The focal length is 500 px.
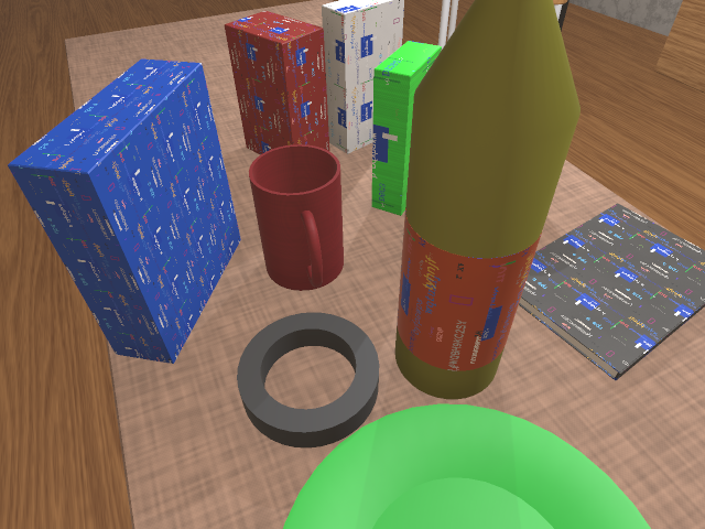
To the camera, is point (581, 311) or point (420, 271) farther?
point (581, 311)

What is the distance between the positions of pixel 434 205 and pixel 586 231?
0.318 m

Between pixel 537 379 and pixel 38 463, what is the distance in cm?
103.2

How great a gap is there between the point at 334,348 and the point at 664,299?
0.307 metres

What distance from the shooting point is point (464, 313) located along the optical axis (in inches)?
12.89

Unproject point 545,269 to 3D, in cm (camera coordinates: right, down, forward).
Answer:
(19.0, 0.5, 48.9)

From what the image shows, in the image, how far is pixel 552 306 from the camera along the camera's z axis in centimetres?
45.4

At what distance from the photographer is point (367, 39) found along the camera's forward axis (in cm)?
58.7

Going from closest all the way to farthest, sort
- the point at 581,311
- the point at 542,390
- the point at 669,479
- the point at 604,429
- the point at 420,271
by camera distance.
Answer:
the point at 420,271 → the point at 669,479 → the point at 604,429 → the point at 542,390 → the point at 581,311

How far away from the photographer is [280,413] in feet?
1.202

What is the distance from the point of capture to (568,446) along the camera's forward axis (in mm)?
354

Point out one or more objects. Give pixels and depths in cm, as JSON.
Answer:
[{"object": "box", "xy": [354, 62], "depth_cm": 59.2}, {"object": "mug", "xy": [297, 211], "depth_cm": 42.1}]

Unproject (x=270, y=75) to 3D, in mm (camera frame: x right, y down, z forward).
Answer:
(-93, -215, 567)

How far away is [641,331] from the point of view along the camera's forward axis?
43.3 centimetres

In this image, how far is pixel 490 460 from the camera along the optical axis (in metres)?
0.355

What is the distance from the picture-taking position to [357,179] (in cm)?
62.7

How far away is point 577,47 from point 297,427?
2.769 metres
